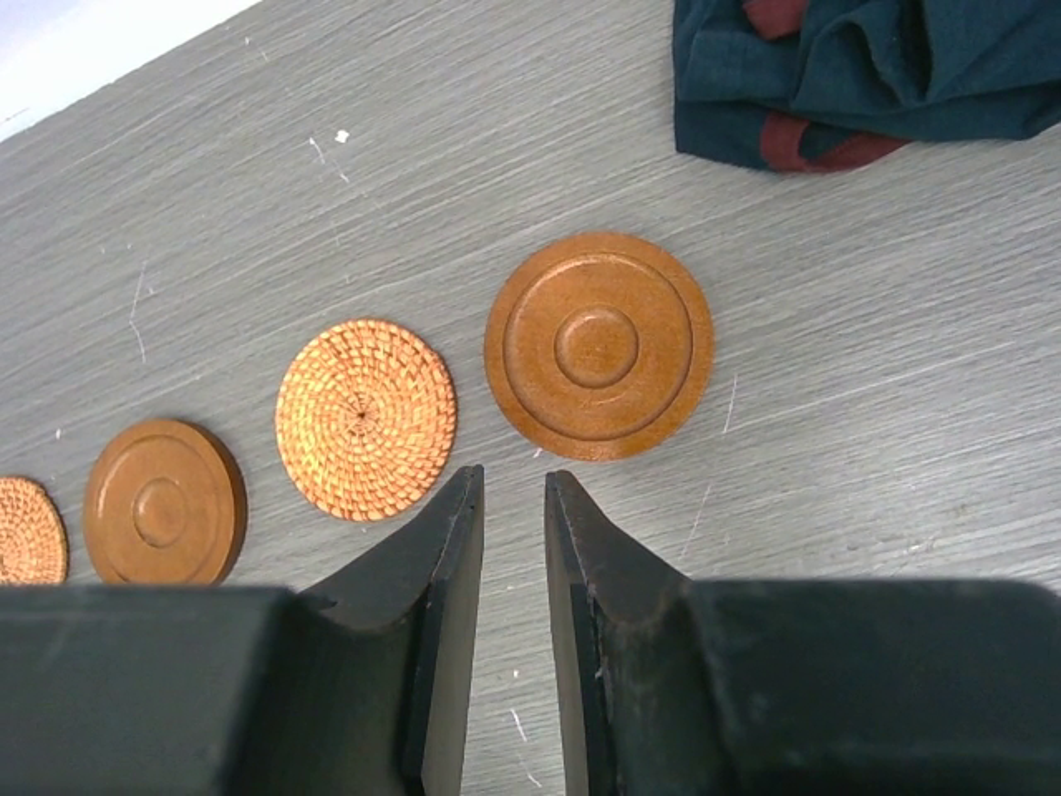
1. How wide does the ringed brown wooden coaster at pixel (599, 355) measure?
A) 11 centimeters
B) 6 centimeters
A)
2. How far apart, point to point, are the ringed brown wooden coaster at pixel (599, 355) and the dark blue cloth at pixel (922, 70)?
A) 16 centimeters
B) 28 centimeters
A)
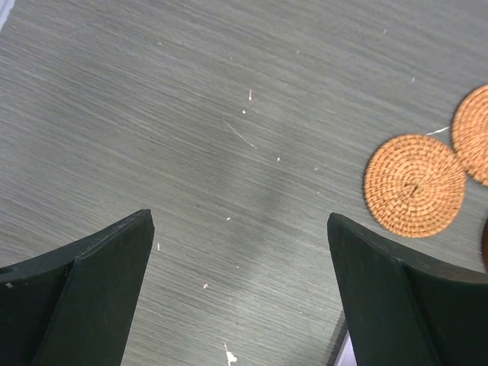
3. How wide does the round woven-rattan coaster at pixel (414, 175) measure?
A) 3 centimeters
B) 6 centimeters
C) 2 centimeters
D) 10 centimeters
D)
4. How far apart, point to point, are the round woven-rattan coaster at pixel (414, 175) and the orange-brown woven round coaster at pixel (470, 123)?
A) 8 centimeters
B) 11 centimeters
A)
